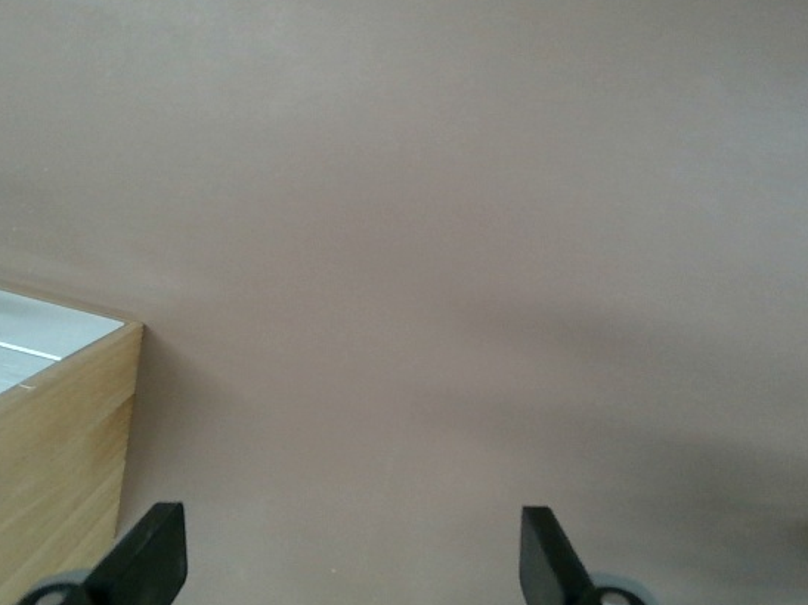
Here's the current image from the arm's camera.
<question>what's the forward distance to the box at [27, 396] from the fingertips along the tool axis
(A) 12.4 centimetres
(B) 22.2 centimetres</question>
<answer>B</answer>
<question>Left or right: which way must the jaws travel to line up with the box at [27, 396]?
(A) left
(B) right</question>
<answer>A</answer>
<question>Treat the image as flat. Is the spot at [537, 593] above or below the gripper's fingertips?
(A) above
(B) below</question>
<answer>B</answer>
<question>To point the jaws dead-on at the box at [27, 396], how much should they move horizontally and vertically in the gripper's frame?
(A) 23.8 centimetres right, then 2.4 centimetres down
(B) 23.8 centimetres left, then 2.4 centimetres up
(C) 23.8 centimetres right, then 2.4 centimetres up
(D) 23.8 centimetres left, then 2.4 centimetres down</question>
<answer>D</answer>
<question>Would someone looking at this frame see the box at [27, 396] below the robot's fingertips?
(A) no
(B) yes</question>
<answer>A</answer>
